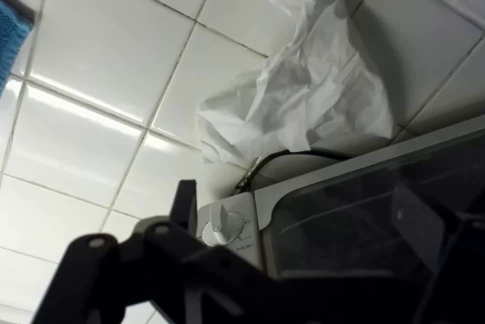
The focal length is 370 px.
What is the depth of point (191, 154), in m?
0.356
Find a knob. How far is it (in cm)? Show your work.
Location: (223, 228)
Endpoints: (207, 222), (240, 232)
Size in pixels = sqrt((240 - 207)^2 + (232 - 222)^2) = 34 px
Real size: about 3.0 cm
Depth = focal length * real size / size in pixels = 370 * 3.0 / 34 = 32.6 cm
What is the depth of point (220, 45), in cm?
29.7
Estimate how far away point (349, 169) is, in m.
0.351
